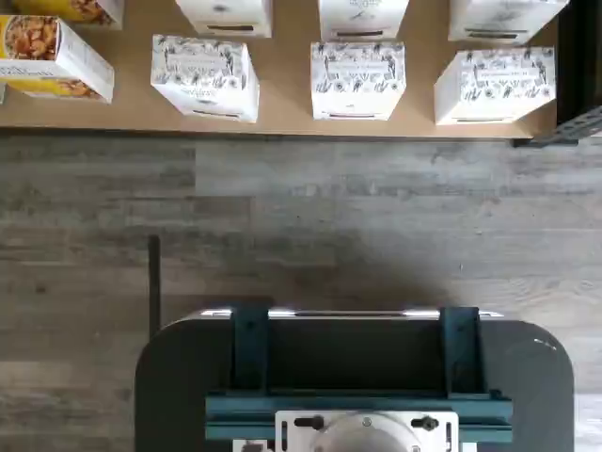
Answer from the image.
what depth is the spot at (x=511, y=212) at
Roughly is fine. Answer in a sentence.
The z-distance from the camera to the spot at (x=511, y=212) is 98 centimeters.
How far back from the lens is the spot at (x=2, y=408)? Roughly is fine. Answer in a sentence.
The estimated depth of the spot at (x=2, y=408) from the camera is 101 centimeters.
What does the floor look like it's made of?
It looks like greyish-brown wood planks or a wood-look laminate.
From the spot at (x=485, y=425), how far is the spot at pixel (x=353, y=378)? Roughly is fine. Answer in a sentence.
The distance separating the spot at (x=485, y=425) and the spot at pixel (x=353, y=378) is roughly 14 centimeters.
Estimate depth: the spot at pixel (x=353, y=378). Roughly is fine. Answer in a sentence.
The z-distance from the camera to the spot at pixel (x=353, y=378) is 62 centimeters.
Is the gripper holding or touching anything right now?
Nothing that can be seen
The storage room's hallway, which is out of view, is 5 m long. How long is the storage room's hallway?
The storage room's hallway is 5 m long.
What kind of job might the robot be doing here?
Possibly handling or checking shelf stock
